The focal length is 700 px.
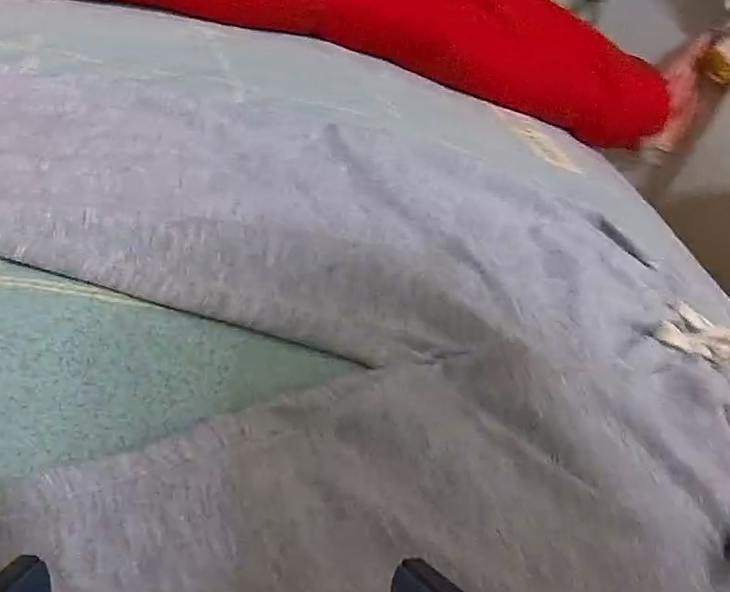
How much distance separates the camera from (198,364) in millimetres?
248

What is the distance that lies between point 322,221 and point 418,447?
145 millimetres

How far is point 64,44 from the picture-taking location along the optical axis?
456mm

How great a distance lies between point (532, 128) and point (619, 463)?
0.61 meters

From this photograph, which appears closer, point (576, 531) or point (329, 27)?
point (576, 531)

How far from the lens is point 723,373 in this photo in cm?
45.0

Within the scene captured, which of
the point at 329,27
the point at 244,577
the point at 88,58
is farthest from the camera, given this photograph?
the point at 329,27

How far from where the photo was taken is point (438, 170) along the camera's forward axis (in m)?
0.49

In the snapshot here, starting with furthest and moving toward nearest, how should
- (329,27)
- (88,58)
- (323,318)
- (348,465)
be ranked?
(329,27), (88,58), (323,318), (348,465)

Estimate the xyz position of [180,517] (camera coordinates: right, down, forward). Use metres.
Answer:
(-0.053, 0.065, 0.191)

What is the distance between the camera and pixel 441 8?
0.77m

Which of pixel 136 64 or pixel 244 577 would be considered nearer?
pixel 244 577

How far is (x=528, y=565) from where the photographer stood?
23.4 centimetres

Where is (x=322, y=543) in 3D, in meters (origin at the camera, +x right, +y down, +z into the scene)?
(-0.012, 0.076, 0.204)

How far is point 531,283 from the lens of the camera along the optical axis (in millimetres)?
398

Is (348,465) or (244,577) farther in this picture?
(348,465)

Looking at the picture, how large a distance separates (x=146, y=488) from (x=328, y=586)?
6.2 cm

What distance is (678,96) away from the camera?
2.09m

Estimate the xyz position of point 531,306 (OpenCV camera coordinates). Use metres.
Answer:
(0.091, 0.004, 0.375)

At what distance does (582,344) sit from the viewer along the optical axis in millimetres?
371

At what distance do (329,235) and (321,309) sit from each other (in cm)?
6.2

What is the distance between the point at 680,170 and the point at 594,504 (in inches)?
82.40

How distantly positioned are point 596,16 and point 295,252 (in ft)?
8.66
